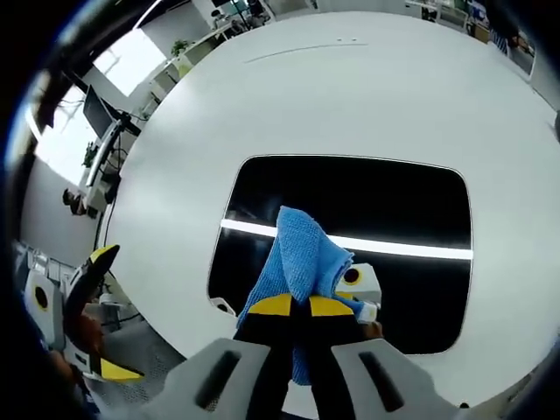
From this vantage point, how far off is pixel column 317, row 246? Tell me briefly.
Estimated at 118 mm.
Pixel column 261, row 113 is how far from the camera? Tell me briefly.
I'd estimate 229 mm.
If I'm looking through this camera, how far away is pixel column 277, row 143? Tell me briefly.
About 197 mm from the camera.
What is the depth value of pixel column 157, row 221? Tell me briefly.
227 mm.
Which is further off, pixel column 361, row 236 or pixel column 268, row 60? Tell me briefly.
That's pixel column 268, row 60.
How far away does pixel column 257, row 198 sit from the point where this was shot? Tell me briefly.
Looks like 174 mm.
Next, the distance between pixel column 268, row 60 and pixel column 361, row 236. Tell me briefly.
418 mm or so.
